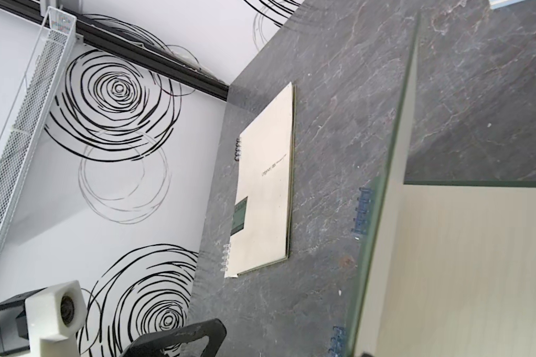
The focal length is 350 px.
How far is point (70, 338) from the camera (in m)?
0.25
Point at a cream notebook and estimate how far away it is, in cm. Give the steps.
Pixel: (260, 223)
Edge pixels: (256, 268), (273, 98)
Size in pixels = sqrt((273 - 256)**2 + (268 - 98)**2) = 171 px
True size ~ 26.6 cm
Distance = focal length * true size / size in pixels = 350 * 26.6 / 171 = 54.4 cm
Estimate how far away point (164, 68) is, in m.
0.88
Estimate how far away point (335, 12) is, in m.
0.51
